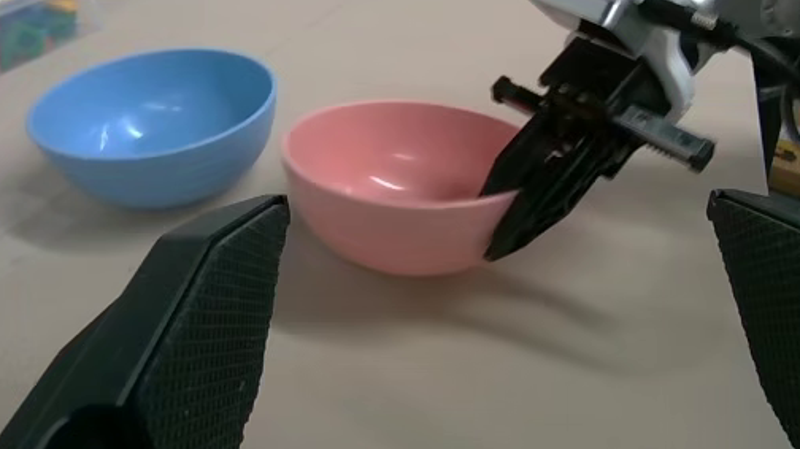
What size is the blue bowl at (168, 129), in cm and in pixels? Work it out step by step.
True size ≈ 13.6 cm
Opposite edges: (27, 129), (270, 129)
Size in the image = 270 - 27 = 243 px
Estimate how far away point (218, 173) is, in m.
0.35
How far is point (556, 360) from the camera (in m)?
0.28
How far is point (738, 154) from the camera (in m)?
0.41
